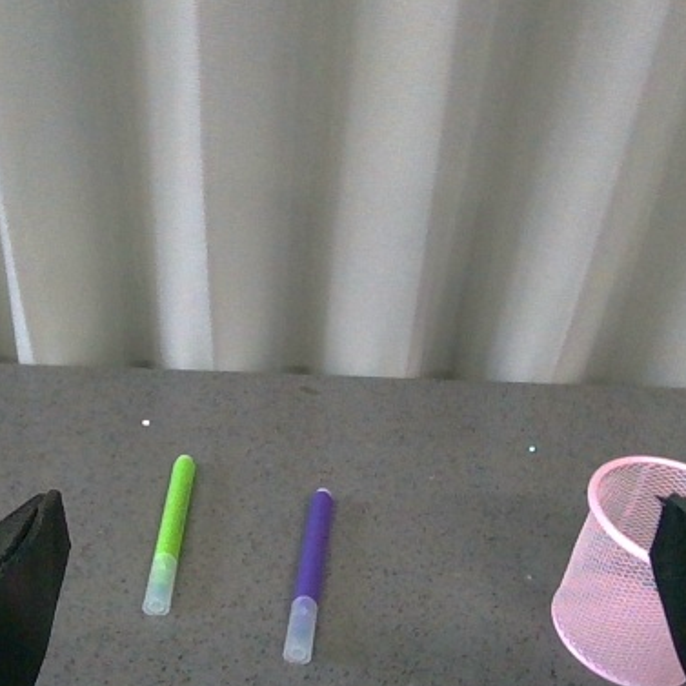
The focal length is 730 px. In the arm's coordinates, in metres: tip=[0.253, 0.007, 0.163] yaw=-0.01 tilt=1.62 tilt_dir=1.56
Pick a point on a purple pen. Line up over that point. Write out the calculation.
Purple pen: at (306, 572)
Going straight down, the gripper lands: below the image
Gap right in the image ≈ 0.012 m
Gap up in the image ≈ 0.262 m
Image right, in the arm's axes = (cos(yaw), sin(yaw)) = (cos(-0.01), sin(-0.01)) = (1.000, -0.010)
Image up, in the arm's axes = (-sin(yaw), cos(yaw)) = (0.010, 1.000)
Move = gap right * image right + gap up * image up = 0.012 * (1.000, -0.010) + 0.262 * (0.010, 1.000) = (0.015, 0.262) m
New position = tip + move = (0.253, 0.007) + (0.015, 0.262) = (0.268, 0.269) m
Distance to move = sqrt(0.015^2 + 0.262^2) = 0.262 m
Lined up to begin with (within 0.02 m)? 0.262 >= 0.02, so no
